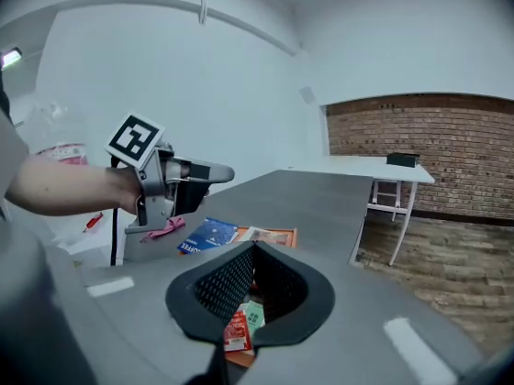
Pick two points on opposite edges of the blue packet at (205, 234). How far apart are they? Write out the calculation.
True span: about 12.5 cm
Edges: (183, 240), (236, 226)
Span in pixels = sqrt((236 - 183)^2 + (240 - 226)^2) = 55 px
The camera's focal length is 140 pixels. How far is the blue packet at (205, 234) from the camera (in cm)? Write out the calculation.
Depth = focal length * true span / span in pixels = 140 * 12.5 / 55 = 31.8 cm
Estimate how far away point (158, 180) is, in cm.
14.8
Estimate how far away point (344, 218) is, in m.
0.396
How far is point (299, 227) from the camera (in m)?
0.403
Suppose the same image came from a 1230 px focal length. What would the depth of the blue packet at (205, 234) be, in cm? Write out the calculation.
Depth = focal length * true span / span in pixels = 1230 * 12.5 / 55 = 279.5 cm
